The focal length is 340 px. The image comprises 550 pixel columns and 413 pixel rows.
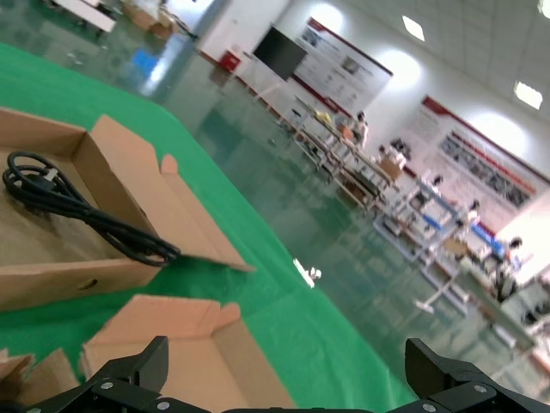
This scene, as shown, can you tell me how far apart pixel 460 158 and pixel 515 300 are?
2.087 meters

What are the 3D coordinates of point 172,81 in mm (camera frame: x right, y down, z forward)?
(-1105, -1339, 3554)

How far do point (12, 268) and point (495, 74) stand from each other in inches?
178.34

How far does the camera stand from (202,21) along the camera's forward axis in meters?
4.788

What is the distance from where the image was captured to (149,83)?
315.0 cm

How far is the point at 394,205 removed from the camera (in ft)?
12.010

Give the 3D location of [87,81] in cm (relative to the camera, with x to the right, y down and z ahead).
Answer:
(-41.8, -27.9, 73.7)

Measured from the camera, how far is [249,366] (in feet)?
1.259

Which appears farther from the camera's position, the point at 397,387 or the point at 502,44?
the point at 502,44

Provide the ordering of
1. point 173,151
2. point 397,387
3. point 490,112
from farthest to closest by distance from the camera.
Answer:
point 490,112 → point 173,151 → point 397,387

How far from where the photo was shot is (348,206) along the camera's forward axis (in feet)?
12.075

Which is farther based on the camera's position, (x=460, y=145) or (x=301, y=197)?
(x=460, y=145)

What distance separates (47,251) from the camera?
35.1 centimetres

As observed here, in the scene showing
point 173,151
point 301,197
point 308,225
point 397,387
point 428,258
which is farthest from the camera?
point 428,258

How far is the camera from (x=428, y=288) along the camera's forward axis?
3.171 m

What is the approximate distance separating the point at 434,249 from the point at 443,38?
239.3cm

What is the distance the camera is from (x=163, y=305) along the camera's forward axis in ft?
1.022

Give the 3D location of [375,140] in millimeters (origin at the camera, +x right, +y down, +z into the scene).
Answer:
(1249, -842, 4228)

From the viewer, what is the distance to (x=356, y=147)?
3.685m

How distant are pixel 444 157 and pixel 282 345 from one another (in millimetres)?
3885

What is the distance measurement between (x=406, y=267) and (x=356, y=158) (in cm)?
131.3

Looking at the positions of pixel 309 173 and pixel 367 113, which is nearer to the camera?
pixel 309 173

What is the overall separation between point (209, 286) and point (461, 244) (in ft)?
8.480
